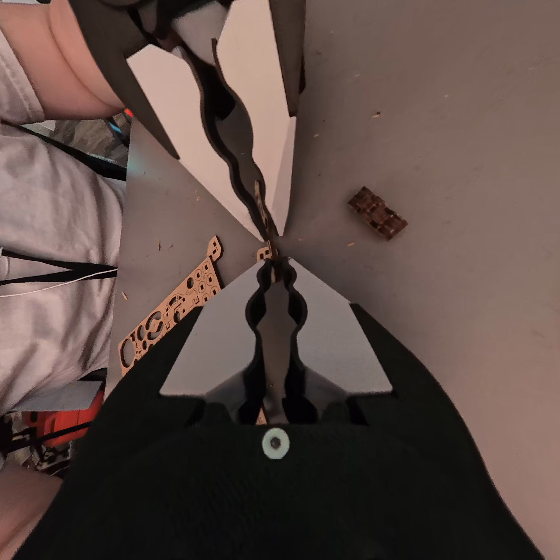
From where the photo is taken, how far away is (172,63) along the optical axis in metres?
0.101

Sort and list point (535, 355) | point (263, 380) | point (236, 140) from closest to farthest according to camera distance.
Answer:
point (535, 355), point (263, 380), point (236, 140)

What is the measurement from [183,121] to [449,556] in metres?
0.158

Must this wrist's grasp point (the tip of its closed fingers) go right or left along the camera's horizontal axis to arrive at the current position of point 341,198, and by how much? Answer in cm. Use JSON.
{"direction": "right", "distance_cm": 3.9}

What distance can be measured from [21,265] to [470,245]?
38.0 centimetres

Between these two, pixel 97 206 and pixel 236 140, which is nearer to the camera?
pixel 236 140

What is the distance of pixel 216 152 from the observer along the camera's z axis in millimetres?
119

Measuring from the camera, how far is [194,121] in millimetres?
112

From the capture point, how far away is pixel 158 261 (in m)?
0.249

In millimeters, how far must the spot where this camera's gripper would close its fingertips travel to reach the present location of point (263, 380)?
82

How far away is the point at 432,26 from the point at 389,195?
0.293 feet

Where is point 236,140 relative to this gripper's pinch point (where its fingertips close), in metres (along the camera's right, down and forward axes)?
(-0.035, -0.105, 0.045)

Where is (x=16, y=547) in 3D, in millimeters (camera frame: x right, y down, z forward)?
(-225, 227, 200)

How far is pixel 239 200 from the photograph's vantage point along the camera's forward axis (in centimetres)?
13.1

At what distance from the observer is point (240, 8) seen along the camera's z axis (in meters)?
0.090

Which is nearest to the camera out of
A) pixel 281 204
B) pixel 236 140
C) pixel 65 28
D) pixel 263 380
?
pixel 281 204

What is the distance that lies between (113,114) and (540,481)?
1.614 feet

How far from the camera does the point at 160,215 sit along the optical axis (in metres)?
0.256

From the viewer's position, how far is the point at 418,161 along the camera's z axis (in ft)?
0.397

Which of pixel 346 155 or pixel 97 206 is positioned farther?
pixel 97 206

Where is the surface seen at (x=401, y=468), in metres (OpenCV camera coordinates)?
(0.024, 0.037, 0.047)

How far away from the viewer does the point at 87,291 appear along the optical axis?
0.943ft

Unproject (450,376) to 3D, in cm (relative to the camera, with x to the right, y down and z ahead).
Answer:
(7.7, 4.3, 10.6)

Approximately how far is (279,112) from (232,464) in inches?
5.09

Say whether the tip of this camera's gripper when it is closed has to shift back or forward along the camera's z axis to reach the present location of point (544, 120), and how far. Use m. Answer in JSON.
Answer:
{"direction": "back", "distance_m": 0.057}

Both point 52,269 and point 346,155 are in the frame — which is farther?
point 52,269
